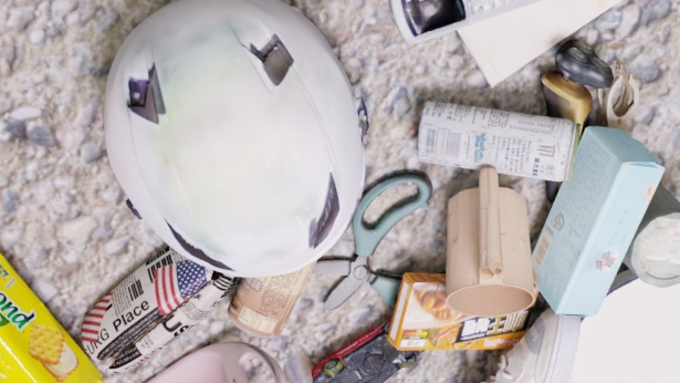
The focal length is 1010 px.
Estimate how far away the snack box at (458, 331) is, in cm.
103.2
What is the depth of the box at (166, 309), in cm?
97.8
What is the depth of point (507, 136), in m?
0.914
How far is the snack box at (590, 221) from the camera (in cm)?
97.4
